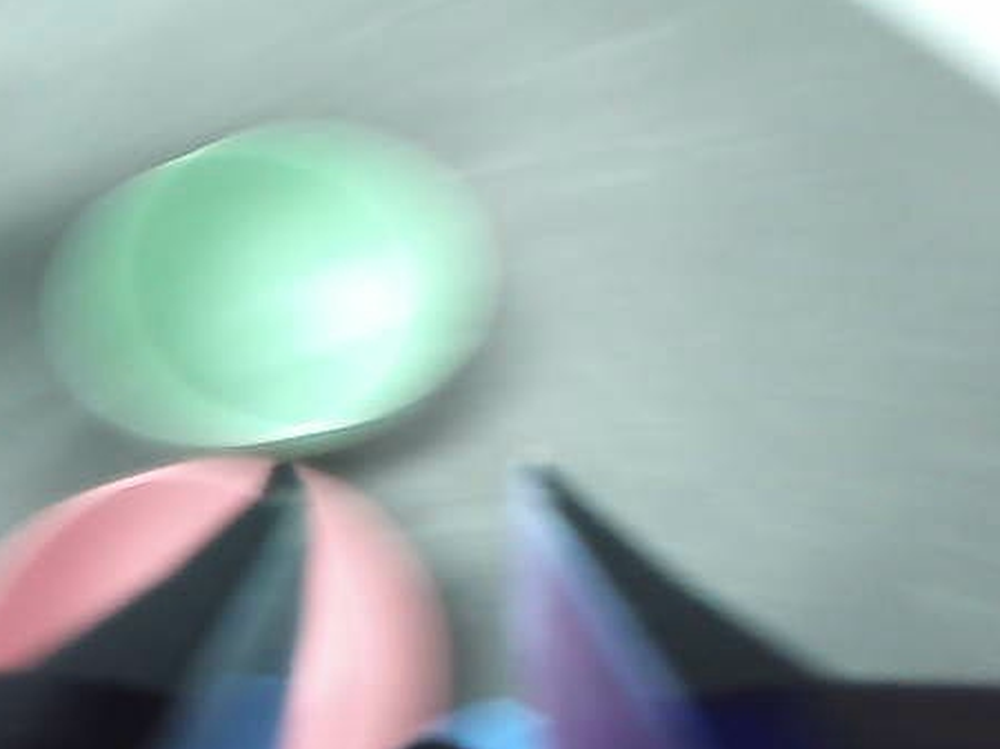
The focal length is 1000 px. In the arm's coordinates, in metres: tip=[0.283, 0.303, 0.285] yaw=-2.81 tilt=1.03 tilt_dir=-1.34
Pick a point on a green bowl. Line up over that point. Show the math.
Green bowl: at (267, 283)
Where the gripper would land: below the image
Offset right in the image ~ -0.025 m
Offset up in the image ~ 0.217 m
Image right, in the arm's axes = (cos(yaw), sin(yaw)) = (cos(-2.81), sin(-2.81)) = (-0.946, -0.326)
Image up, in the arm's axes = (-sin(yaw), cos(yaw)) = (0.326, -0.946)
Move = offset right * image right + offset up * image up = -0.025 * (-0.946, -0.326) + 0.217 * (0.326, -0.946) = (0.094, -0.197) m
New position = tip + move = (0.283, 0.303) + (0.094, -0.197) = (0.377, 0.106) m
Length of the move = sqrt(0.094**2 + (-0.197)**2) = 0.218 m
Lined up before moving (within 0.02 m)? 0.218 >= 0.02, so no
